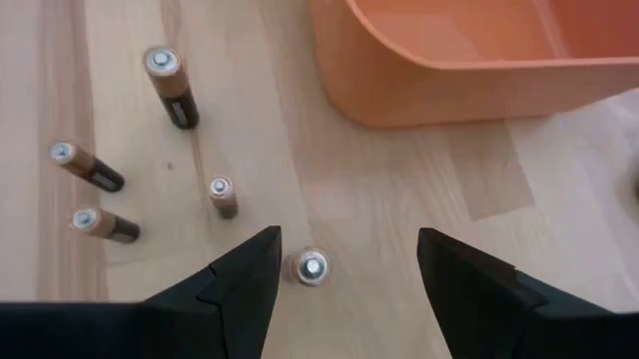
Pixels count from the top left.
forward gap from fingertips along the approach axis to the orange tray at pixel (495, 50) = 13.8 cm.
fingertip distance (the copper-topped dark cylindrical battery at pixel (96, 222)) = 8.6 cm.
lateral and vertical TCP move to the orange tray = Right: 10.7 cm; up: 6.3 cm.
